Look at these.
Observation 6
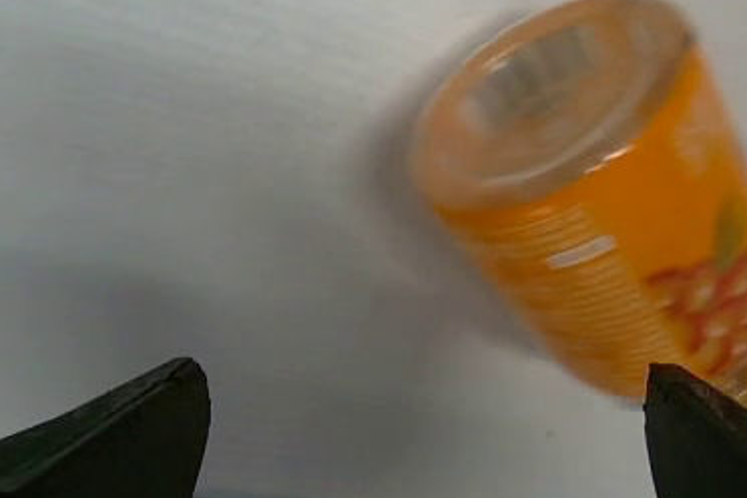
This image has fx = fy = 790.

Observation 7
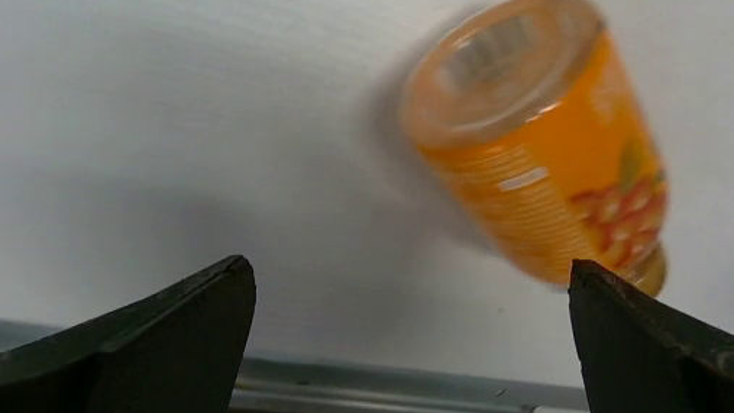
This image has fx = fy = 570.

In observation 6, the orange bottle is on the right.
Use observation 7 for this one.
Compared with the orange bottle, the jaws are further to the left in the image.
